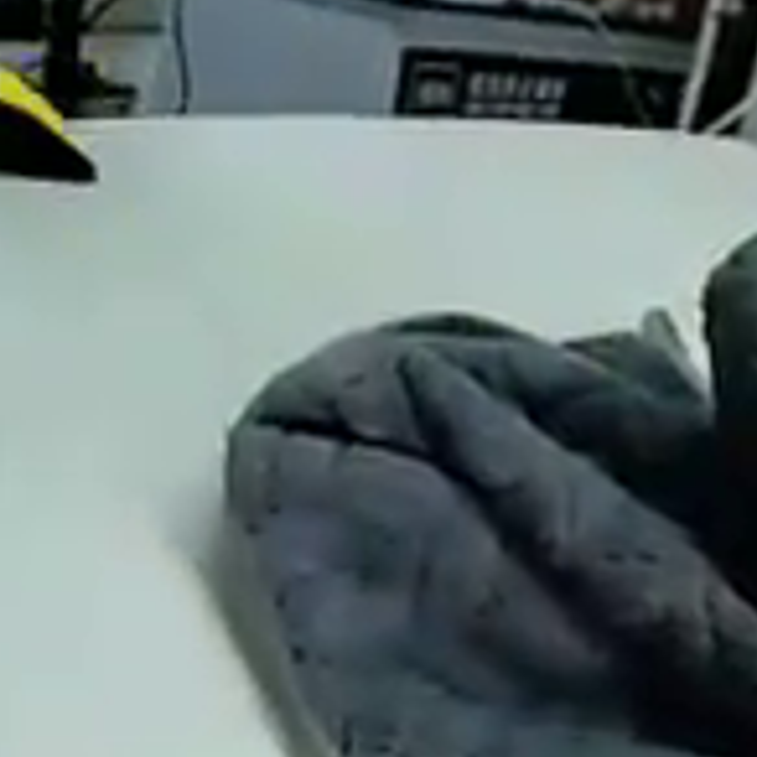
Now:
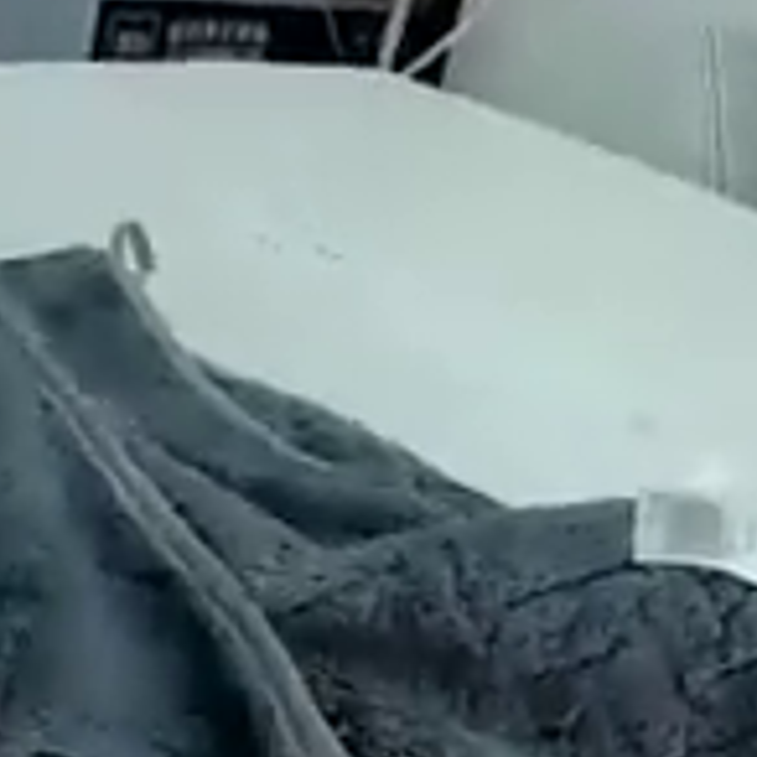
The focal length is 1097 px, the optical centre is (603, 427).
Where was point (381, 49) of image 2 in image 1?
[680, 108]
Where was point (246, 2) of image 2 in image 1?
[547, 58]
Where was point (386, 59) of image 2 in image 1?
[686, 119]
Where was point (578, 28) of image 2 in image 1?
out of view
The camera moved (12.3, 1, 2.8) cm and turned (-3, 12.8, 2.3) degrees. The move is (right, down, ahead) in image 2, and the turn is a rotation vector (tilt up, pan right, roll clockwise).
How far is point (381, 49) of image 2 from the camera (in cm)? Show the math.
Same point in image 1: (680, 108)
Lens distortion: too large to triangulate
Depth ≈ 280.8 cm
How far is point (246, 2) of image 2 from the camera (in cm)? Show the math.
Same point in image 1: (547, 58)
Lens distortion: too large to triangulate
Depth ≈ 242.1 cm
